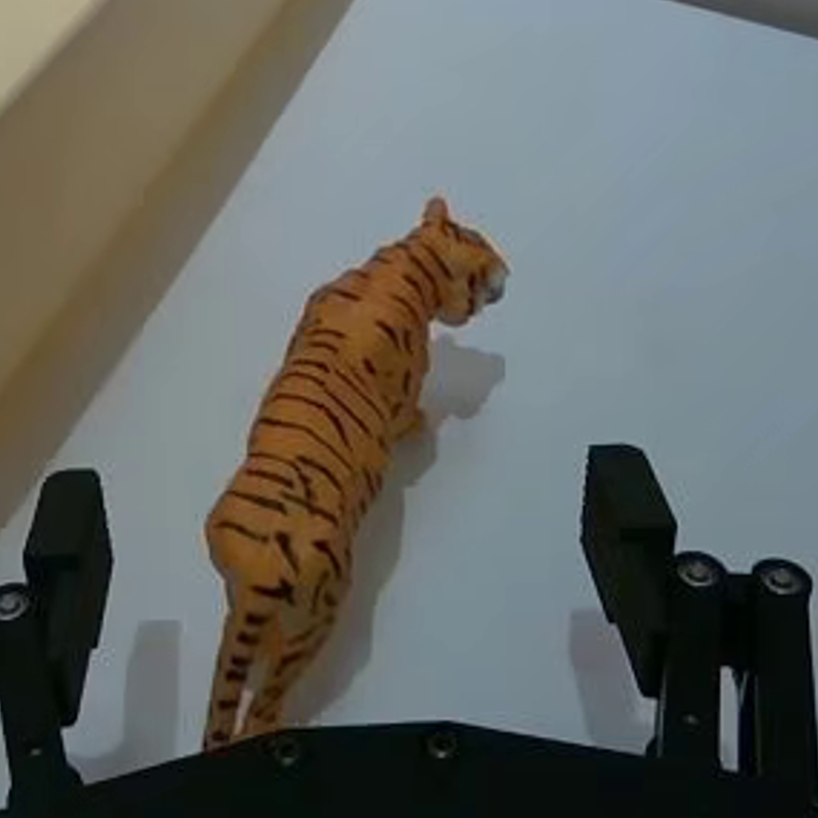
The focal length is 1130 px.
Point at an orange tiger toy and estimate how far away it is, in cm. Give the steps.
Pixel: (337, 394)
Opposite edges: (212, 679), (449, 210)
Size in the image = √((449 − 212)² + (679 − 210)²) = 525 px
Physical size ≈ 9.5 cm
Distance = focal length × physical size / size in the image = 1130 × 9.5 / 525 = 20.4 cm
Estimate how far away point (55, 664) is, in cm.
14.9
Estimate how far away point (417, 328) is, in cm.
20.4
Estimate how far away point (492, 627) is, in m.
0.221
